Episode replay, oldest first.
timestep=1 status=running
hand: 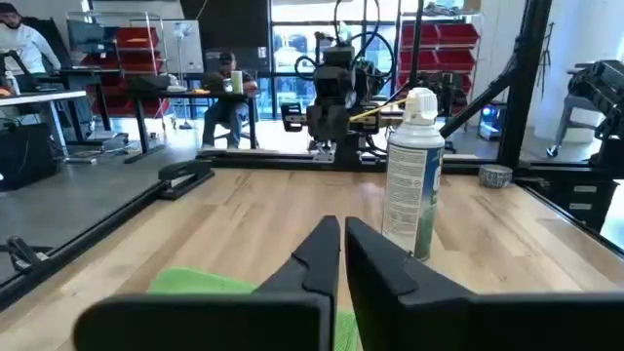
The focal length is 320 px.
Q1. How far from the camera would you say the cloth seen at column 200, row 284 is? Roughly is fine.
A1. Around 0.3 m.

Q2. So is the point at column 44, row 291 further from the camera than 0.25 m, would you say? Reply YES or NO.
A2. YES

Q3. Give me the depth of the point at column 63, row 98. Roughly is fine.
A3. About 3.1 m from the camera.

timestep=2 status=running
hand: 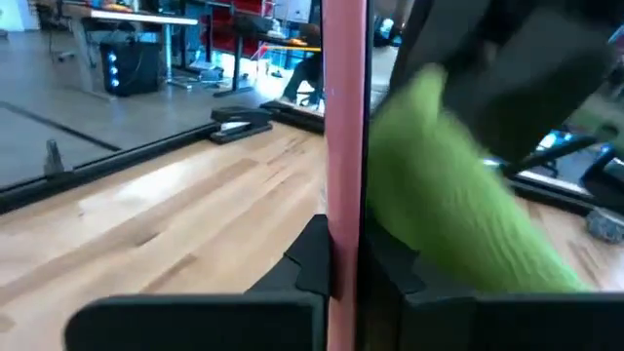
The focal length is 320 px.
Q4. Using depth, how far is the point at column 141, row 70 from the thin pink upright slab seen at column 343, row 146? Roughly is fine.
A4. About 3.8 m, straight-line.

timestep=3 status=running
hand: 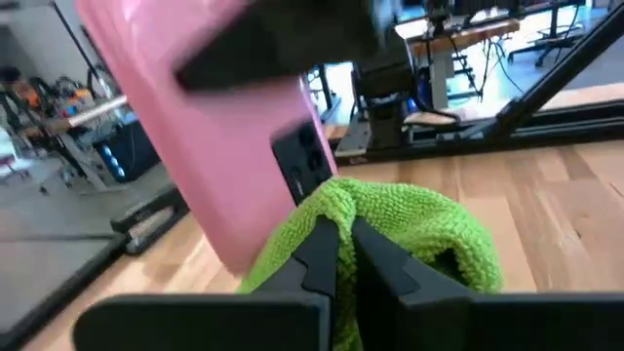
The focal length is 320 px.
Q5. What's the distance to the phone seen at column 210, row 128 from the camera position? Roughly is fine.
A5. Estimated at 0.1 m.

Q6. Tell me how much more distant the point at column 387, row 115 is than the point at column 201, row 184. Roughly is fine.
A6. My estimate is 0.3 m.

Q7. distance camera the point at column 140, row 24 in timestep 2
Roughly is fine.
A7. The depth is 3.2 m.

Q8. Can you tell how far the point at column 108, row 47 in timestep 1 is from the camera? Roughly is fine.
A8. Roughly 3.6 m from the viewpoint.

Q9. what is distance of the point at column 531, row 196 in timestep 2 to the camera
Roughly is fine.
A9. Roughly 0.6 m from the viewpoint.

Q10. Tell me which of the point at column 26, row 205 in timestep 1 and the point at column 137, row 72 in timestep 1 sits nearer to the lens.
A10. The closer one is the point at column 26, row 205 in timestep 1.

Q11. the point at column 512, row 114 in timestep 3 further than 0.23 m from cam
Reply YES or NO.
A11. YES

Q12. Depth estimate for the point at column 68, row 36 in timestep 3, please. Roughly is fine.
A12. It's 3.4 m away.

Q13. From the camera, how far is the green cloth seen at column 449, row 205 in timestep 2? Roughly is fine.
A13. Close to 0.1 m.

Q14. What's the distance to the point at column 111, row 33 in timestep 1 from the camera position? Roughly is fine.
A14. That's 3.6 m.

